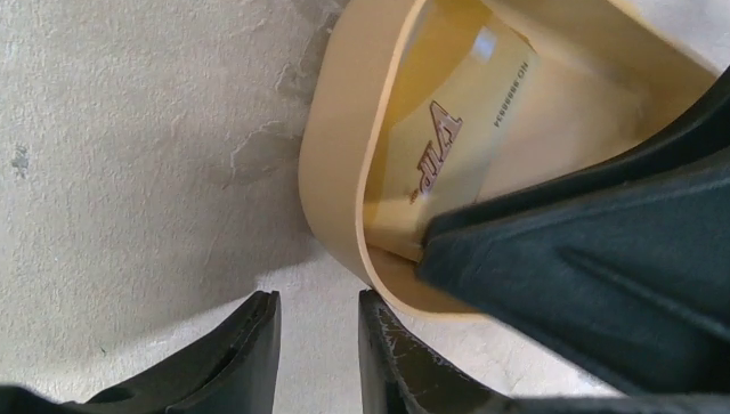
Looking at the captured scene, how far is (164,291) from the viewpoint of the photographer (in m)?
0.140

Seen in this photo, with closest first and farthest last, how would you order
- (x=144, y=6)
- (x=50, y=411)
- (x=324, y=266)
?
(x=50, y=411) → (x=144, y=6) → (x=324, y=266)

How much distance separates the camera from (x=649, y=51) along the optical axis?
0.576 feet

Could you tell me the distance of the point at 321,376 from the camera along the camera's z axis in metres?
0.180

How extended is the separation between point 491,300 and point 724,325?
5.3 centimetres

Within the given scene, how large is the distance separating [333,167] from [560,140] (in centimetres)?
12.1

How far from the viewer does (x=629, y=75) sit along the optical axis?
198mm

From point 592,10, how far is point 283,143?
10.1 centimetres

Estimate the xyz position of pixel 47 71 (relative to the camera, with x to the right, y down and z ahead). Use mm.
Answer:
(-74, -32, 110)

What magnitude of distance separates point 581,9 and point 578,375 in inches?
8.32

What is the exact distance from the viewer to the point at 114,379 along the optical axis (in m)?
0.138

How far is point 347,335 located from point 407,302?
0.054 m

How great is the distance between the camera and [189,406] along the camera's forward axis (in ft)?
0.200

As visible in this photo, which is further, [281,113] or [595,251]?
[281,113]

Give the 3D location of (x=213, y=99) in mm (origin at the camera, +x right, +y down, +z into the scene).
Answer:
(-41, -29, 133)

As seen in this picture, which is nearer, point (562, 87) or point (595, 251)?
point (595, 251)

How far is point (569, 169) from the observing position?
214 mm

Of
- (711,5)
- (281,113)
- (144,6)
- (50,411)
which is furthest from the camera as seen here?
(711,5)

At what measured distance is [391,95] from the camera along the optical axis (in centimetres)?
15.1

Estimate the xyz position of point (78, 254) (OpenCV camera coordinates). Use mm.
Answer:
(-75, 13, 124)

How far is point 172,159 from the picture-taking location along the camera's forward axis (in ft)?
0.430

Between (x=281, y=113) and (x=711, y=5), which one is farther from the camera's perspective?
(x=711, y=5)

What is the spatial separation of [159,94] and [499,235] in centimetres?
9.4
